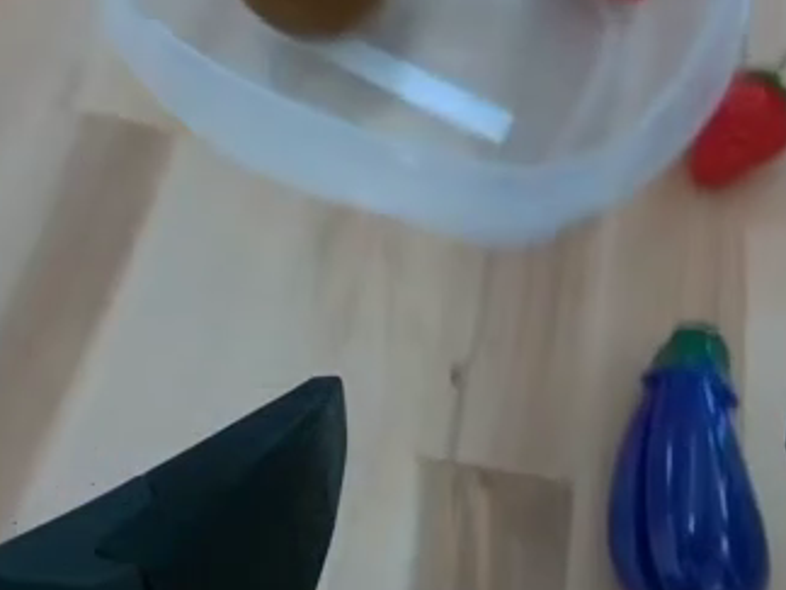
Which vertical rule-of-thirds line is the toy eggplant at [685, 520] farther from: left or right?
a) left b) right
a

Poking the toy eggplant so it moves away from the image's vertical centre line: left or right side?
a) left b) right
a

